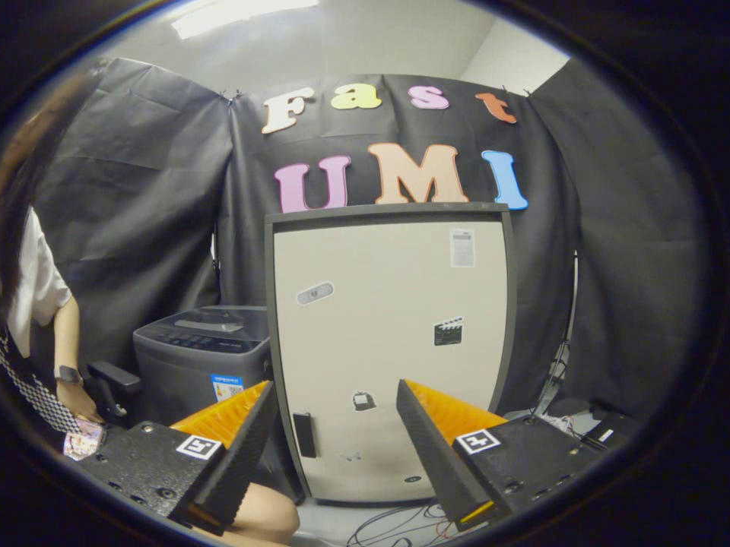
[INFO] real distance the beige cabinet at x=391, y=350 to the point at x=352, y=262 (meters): 0.129
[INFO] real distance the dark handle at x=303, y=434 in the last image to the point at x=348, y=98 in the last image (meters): 1.276
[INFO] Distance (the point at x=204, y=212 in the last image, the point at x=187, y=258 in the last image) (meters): 0.211
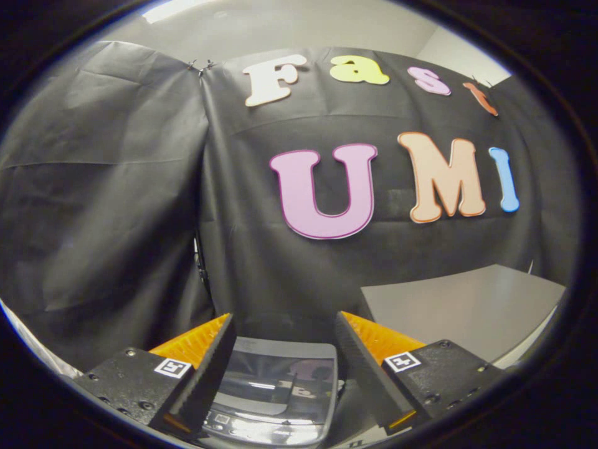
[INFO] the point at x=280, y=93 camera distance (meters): 0.563
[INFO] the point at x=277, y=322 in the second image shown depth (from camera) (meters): 0.605
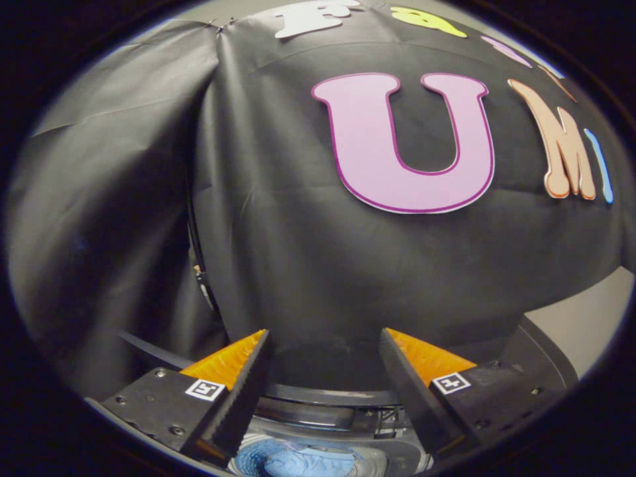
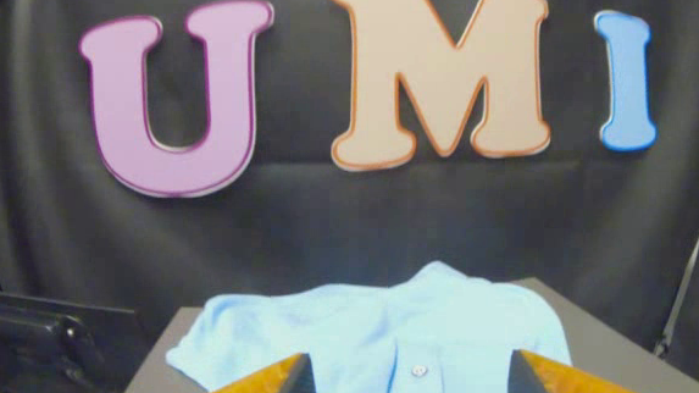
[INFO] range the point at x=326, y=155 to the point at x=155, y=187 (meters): 0.256
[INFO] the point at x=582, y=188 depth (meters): 0.575
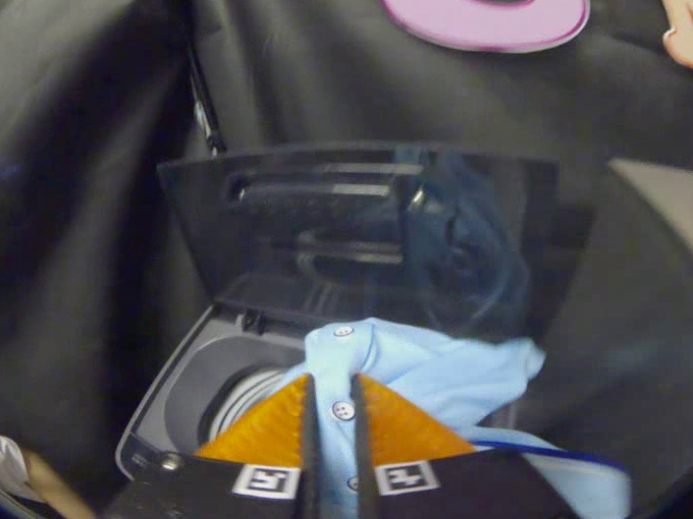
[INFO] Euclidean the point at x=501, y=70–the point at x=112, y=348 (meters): 0.633
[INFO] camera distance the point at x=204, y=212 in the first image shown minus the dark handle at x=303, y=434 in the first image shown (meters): 0.469
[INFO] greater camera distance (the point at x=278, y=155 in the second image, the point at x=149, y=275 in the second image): point at x=278, y=155 in the second image
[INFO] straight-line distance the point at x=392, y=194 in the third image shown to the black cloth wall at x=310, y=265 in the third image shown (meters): 0.188
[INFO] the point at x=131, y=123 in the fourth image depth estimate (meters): 0.509
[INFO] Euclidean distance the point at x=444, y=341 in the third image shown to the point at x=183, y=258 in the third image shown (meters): 0.537
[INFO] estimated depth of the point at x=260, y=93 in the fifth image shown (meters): 0.384
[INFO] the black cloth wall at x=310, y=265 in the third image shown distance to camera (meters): 0.363
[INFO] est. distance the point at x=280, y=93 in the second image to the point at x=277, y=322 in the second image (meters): 0.889
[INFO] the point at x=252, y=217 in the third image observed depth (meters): 0.351
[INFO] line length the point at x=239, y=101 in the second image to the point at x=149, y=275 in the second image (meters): 0.697
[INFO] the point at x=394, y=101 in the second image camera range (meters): 0.499
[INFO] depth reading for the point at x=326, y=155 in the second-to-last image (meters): 0.523
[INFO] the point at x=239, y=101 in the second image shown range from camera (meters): 0.587
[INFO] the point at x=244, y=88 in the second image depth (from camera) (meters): 0.582
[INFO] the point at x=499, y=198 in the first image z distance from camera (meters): 0.784
